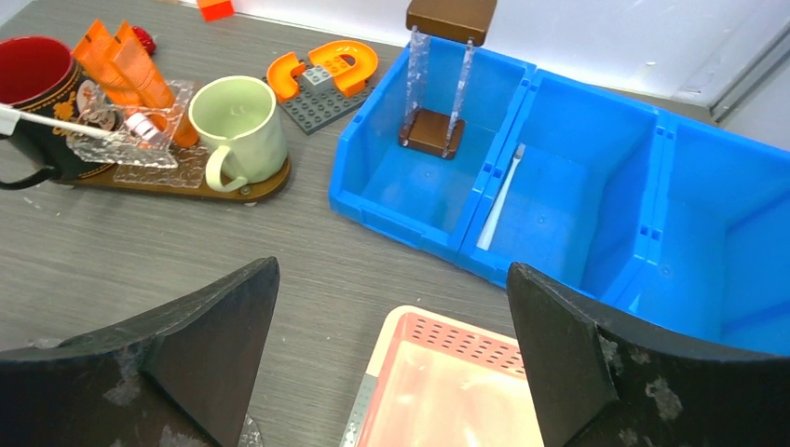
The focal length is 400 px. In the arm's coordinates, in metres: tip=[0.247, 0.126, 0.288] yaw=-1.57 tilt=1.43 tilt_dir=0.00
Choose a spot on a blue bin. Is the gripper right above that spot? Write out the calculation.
Blue bin: pixel (574, 230)
Going straight down, the gripper lands at: (386, 386)
Error right in the image ≈ 0.226 m
Error up in the image ≈ 0.186 m
Image right, in the arm's axes = (cos(yaw), sin(yaw)) = (cos(-1.57), sin(-1.57)) = (0.001, -1.000)
Image up, in the arm's axes = (-sin(yaw), cos(yaw)) = (1.000, 0.001)
Move = error right × image right + error up × image up = 0.226 × (0.001, -1.000) + 0.186 × (1.000, 0.001) = (0.186, -0.226) m
New position = tip + move = (0.247, 0.126) + (0.186, -0.226) = (0.433, -0.100) m
Distance to move = √(0.186² + (-0.226)²) = 0.293 m
Lined up (within 0.02 m)? 0.293 ≥ 0.02, so no
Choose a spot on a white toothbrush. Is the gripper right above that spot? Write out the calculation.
White toothbrush: pixel (6, 130)
Going straight down, the gripper lands at: (386, 386)
Error right in the image ≈ -0.313 m
Error up in the image ≈ 0.171 m
Image right, in the arm's axes = (cos(yaw), sin(yaw)) = (cos(-1.57), sin(-1.57)) = (0.001, -1.000)
Image up, in the arm's axes = (-sin(yaw), cos(yaw)) = (1.000, 0.001)
Move = error right × image right + error up × image up = -0.313 × (0.001, -1.000) + 0.171 × (1.000, 0.001) = (0.171, 0.313) m
New position = tip + move = (0.247, 0.126) + (0.171, 0.313) = (0.418, 0.439) m
Distance to move = √(0.171² + 0.313²) = 0.357 m
Lined up (within 0.02 m)? 0.357 ≥ 0.02, so no
